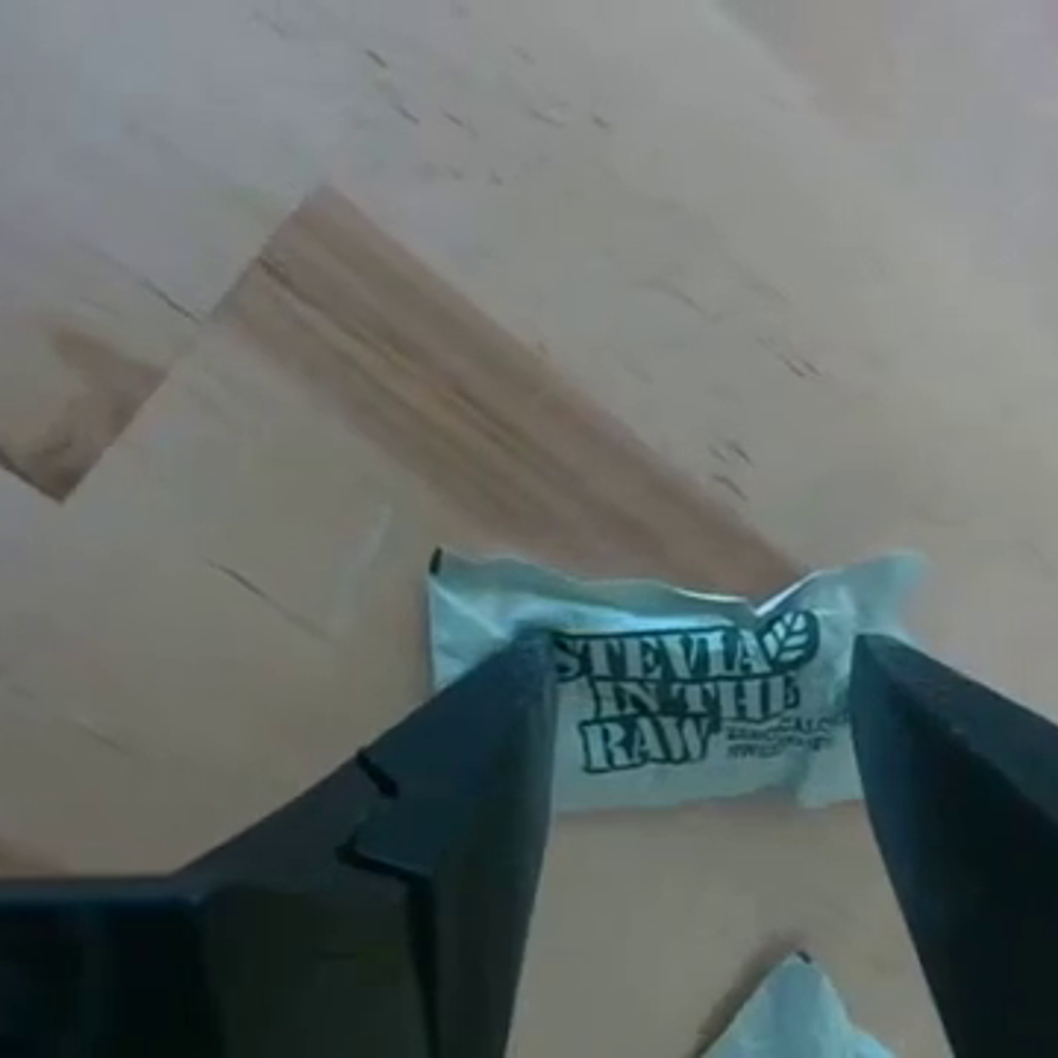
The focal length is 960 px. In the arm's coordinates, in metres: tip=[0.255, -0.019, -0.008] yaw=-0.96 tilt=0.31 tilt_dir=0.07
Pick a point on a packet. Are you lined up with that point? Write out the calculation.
Packet: at (577, 662)
Where the gripper would land: (719, 685)
Offset right in the image ≈ -0.017 m
Offset up in the image ≈ 0.003 m
Image right, in the arm's axes = (cos(yaw), sin(yaw)) = (cos(-0.96), sin(-0.96)) = (0.574, -0.819)
Image up, in the arm's axes = (-sin(yaw), cos(yaw)) = (0.819, 0.574)
Move = offset right * image right + offset up * image up = -0.017 * (0.574, -0.819) + 0.003 * (0.819, 0.574) = (-0.007, 0.016) m
Goal = tip + move = (0.255, -0.019) + (-0.007, 0.016) = (0.248, -0.003) m
Distance to move = sqrt((-0.007)^2 + 0.016^2) = 0.017 m
Lined up (within 0.02 m)? 0.017 < 0.02, so yes
